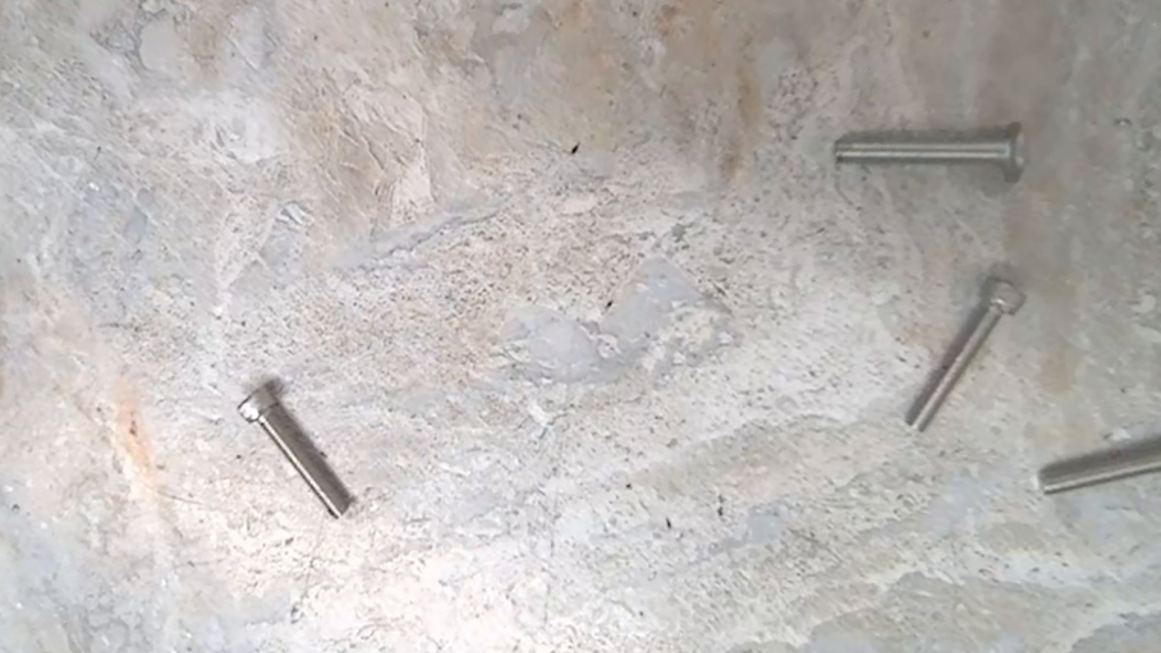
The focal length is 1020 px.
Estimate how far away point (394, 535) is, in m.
0.248
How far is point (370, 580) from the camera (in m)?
0.250
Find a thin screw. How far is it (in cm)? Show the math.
Pixel: (998, 283)
Opposite edges: (912, 430), (1013, 278)
Size in the image = sqrt((1013 - 912)^2 + (430 - 278)^2) = 182 px
Real size ≈ 3.7 cm
Depth = focal length * real size / size in the image = 1020 * 3.7 / 182 = 20.7 cm
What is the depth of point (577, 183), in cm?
23.6
